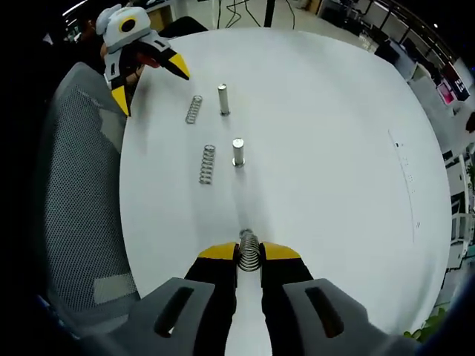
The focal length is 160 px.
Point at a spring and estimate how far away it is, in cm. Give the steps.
Position in the image: (210, 150)
Endpoints: (205, 183), (209, 144)
Size in pixels = √((209 - 205)² + (183 - 144)²) = 39 px
True size ≈ 5.6 cm
Depth = focal length · true size / size in pixels = 160 · 5.6 / 39 = 23.0 cm
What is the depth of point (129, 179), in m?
0.205
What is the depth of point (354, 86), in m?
0.283
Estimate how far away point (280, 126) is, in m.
0.232
